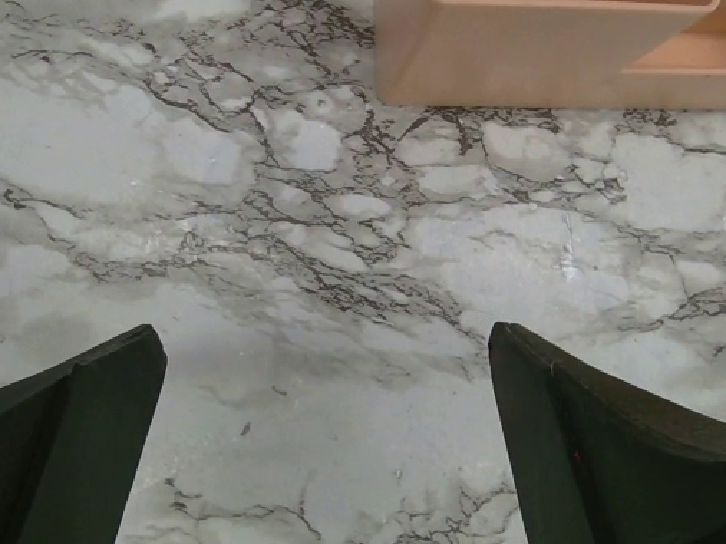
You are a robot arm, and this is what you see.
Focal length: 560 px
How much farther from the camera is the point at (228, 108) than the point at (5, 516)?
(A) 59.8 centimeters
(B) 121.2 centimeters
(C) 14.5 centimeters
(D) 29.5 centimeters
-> (C)
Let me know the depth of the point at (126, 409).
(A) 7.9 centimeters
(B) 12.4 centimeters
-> (B)
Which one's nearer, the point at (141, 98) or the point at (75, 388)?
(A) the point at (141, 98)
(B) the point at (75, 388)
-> (B)
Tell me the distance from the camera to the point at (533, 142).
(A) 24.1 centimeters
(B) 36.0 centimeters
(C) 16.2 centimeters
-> (A)
